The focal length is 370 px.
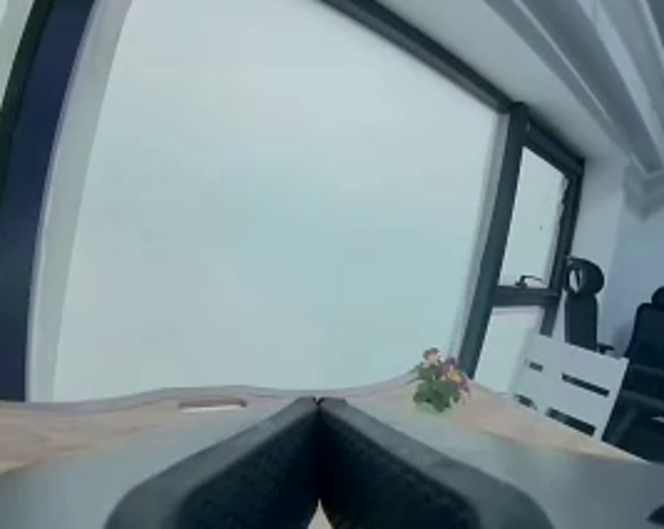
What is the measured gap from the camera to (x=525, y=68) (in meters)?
1.168

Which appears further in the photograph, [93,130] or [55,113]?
[93,130]

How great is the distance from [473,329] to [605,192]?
1253 mm

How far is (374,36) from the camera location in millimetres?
1068

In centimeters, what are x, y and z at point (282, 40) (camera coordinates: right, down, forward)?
(-13.0, -60.8, 90.4)

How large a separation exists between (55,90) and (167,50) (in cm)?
29.7

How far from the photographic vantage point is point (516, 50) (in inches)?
42.37

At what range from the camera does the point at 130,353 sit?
2.884 feet

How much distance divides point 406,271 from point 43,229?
1.144 meters

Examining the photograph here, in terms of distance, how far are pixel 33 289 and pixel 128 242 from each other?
24.0 centimetres

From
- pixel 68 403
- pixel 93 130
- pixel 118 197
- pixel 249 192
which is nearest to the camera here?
pixel 68 403

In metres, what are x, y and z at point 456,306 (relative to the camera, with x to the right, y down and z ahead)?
(0.545, 0.190, 1.623)

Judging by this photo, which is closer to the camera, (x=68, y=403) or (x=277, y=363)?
(x=68, y=403)

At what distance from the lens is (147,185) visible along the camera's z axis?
809 millimetres

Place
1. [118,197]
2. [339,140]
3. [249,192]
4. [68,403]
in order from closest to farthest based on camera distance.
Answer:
[68,403] < [118,197] < [249,192] < [339,140]

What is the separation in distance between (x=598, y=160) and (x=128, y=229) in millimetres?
2443

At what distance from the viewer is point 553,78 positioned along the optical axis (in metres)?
1.176

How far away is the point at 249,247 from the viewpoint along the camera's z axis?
1.003m

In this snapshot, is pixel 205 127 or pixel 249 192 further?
pixel 249 192

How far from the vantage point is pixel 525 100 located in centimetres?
145.5

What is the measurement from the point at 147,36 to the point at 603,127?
191.6 cm

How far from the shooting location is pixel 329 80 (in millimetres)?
1015

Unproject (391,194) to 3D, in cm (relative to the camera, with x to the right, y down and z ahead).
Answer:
(20.5, -23.5, 125.4)
